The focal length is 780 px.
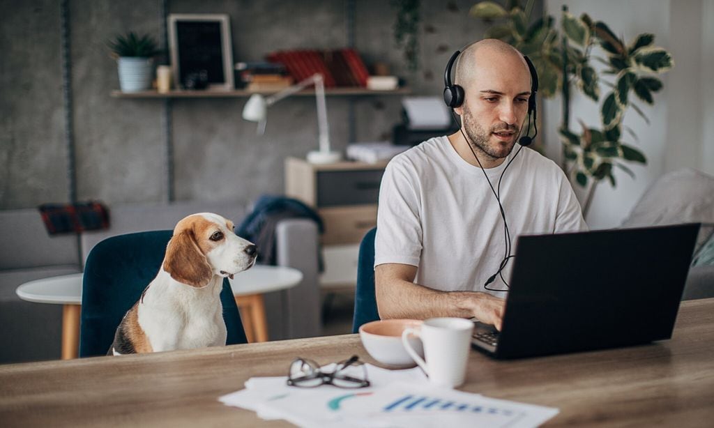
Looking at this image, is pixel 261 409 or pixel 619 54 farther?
pixel 619 54

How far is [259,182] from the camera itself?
4.61 metres

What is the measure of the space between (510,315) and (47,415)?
676 millimetres

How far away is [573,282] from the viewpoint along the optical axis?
1195 millimetres

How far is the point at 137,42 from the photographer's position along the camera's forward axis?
4105mm

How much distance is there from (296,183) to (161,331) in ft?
9.41

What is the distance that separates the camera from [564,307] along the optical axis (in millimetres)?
1215

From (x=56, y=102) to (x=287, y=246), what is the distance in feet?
5.27

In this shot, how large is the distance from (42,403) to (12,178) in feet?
11.4

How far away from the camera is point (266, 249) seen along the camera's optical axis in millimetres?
3799

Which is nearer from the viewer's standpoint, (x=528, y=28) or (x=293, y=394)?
(x=293, y=394)

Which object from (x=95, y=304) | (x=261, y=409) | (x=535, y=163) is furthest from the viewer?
(x=535, y=163)

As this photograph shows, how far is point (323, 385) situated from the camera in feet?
3.70

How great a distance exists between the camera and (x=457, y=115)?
2.12 metres

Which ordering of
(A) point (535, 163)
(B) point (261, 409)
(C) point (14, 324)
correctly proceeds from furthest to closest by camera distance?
(C) point (14, 324) → (A) point (535, 163) → (B) point (261, 409)

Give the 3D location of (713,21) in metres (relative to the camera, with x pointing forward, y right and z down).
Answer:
(3.88, 1.78, -0.96)

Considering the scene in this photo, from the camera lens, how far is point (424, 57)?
15.7ft

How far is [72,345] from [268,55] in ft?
7.46

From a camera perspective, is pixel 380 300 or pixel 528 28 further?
pixel 528 28

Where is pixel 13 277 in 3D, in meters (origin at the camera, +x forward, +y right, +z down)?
(3.74, -1.65, 0.30)

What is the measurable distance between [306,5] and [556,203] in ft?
9.92

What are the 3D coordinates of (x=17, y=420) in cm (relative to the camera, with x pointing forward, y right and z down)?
(104, -45, 28)

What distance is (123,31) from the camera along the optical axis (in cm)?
429
